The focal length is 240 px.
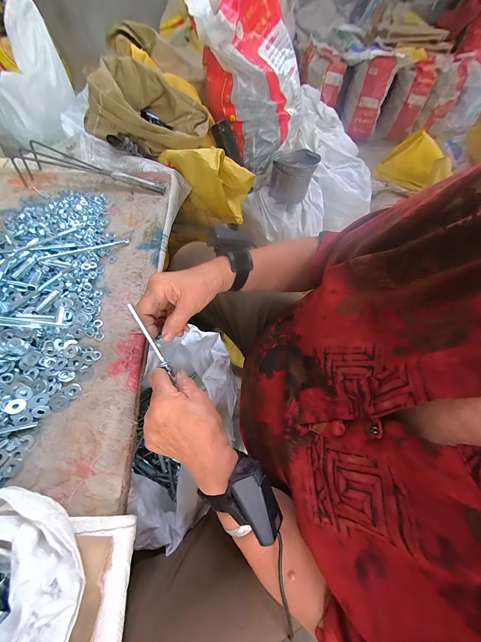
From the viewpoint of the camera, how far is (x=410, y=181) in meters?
1.435

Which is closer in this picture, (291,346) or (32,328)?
(291,346)

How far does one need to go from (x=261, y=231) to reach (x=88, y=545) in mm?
813

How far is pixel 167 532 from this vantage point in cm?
31.9

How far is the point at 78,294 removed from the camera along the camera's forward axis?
384 millimetres

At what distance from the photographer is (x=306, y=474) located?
0.712 ft

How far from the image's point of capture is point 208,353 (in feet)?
1.649

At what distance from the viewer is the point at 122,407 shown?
31.3 cm

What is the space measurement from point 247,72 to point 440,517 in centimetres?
97.7

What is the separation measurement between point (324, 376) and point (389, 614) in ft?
0.533

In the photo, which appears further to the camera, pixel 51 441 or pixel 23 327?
pixel 23 327

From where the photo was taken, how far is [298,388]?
264 mm

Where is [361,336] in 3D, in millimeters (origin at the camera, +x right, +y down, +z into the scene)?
(112, 14, 220)

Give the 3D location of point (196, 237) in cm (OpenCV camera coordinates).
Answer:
(-14.7, -27.6, 79.2)

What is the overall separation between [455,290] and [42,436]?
0.445 meters

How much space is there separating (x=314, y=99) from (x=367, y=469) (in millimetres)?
1479

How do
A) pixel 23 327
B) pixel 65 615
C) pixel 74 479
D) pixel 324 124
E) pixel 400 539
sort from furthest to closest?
1. pixel 324 124
2. pixel 23 327
3. pixel 74 479
4. pixel 65 615
5. pixel 400 539

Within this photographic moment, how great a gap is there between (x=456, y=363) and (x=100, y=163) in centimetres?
76.5

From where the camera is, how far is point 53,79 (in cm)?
84.7

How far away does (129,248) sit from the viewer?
45.2 cm

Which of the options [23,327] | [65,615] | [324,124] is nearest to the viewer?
[65,615]

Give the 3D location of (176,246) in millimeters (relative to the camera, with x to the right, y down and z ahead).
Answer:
(-208, -239, 769)

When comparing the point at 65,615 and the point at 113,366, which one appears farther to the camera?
the point at 113,366
